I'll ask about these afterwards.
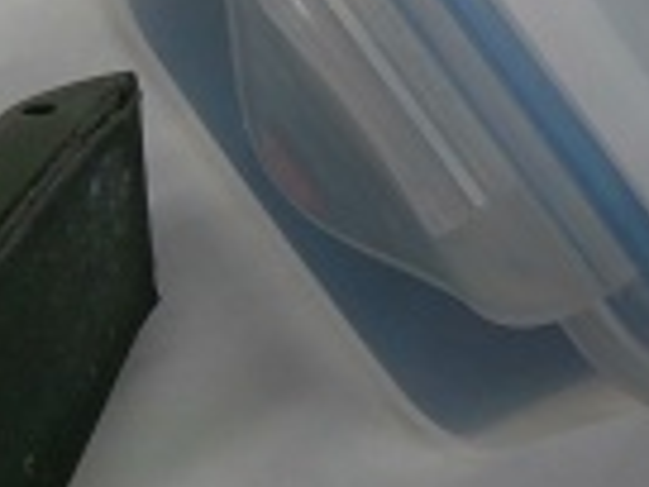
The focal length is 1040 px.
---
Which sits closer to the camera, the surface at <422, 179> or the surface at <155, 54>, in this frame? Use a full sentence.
Depth-wise, of the surface at <422, 179> and the surface at <155, 54>, the nearer is the surface at <422, 179>.
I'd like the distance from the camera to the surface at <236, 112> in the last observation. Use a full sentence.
The camera's distance to the surface at <236, 112> in the last observation comes out to 12.1 centimeters.
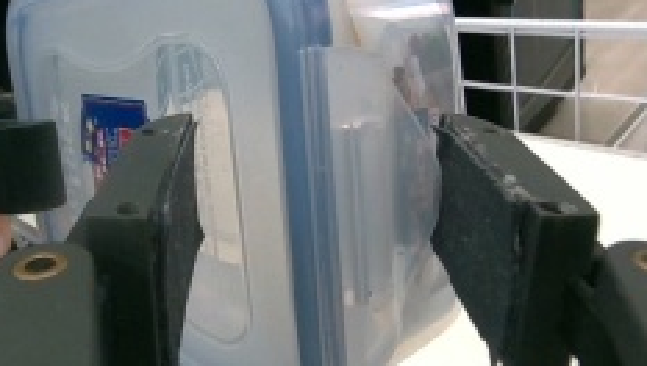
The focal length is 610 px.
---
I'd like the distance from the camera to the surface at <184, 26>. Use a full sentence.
The distance between the lens and the surface at <184, 26> is 11.0 centimeters.
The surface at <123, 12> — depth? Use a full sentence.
The distance between the lens and the surface at <123, 12> is 13.4 centimeters.
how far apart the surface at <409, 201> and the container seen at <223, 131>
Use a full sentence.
Measured point to point, the surface at <409, 201> and the container seen at <223, 131> are 3.4 centimeters apart.
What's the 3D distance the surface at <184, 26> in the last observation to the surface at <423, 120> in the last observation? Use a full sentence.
In the real scene, the surface at <184, 26> in the last observation and the surface at <423, 120> in the last observation are separated by 4.7 centimeters, point to point.
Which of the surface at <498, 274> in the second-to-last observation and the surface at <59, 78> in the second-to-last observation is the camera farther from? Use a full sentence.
Seen from the camera, of the surface at <498, 274> in the second-to-last observation and the surface at <59, 78> in the second-to-last observation the further one is the surface at <59, 78> in the second-to-last observation.
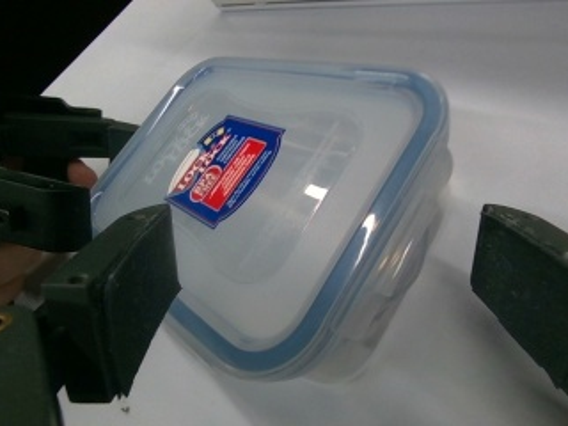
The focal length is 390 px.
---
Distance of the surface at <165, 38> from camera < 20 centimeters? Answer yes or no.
no
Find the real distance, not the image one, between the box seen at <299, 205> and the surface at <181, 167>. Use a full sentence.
The Euclidean distance from the box seen at <299, 205> to the surface at <181, 167> measures 5.5 centimeters.
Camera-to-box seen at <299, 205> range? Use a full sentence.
From the lens, the box seen at <299, 205> is about 9.9 centimeters away.
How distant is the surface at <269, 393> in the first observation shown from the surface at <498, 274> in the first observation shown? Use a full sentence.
distance from the surface at <498, 274> in the first observation shown to the surface at <269, 393> in the first observation shown is roughly 4.0 centimeters
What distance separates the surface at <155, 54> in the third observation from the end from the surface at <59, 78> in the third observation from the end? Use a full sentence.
The Euclidean distance from the surface at <155, 54> in the third observation from the end to the surface at <59, 78> in the third observation from the end measures 1.2 centimeters.
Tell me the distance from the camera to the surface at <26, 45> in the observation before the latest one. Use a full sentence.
As far as I can tell, the surface at <26, 45> in the observation before the latest one is 18.1 centimeters from the camera.
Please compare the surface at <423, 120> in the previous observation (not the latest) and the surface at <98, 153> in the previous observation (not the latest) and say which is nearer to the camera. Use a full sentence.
For the surface at <423, 120> in the previous observation (not the latest) versus the surface at <98, 153> in the previous observation (not the latest), closer to the camera is the surface at <423, 120> in the previous observation (not the latest).
